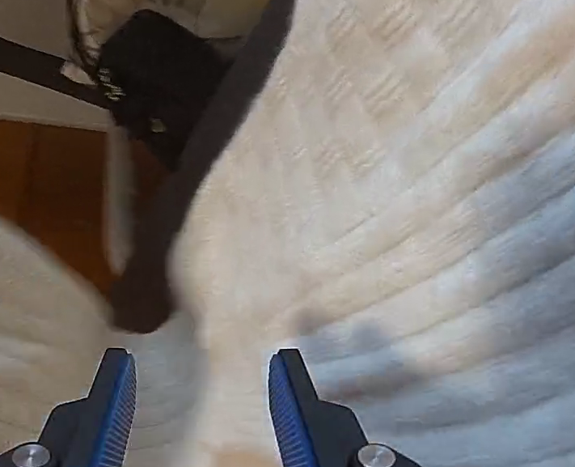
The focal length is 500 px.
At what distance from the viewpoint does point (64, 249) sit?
1.19 meters

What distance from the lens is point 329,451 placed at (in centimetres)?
8.5

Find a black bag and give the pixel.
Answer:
(161, 75)

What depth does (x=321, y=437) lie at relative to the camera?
0.09 metres

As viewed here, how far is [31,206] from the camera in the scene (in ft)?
3.90

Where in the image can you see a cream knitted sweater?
(533, 147)

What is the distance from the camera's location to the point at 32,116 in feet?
4.24

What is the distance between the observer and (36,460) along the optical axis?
0.07 metres

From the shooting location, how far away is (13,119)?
1.27 metres
